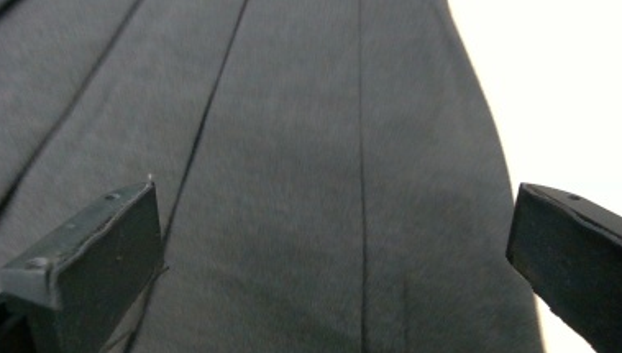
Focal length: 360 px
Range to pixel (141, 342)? 5.1 in
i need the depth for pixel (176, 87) 6.9 in
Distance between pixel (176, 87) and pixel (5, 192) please 3.4 in
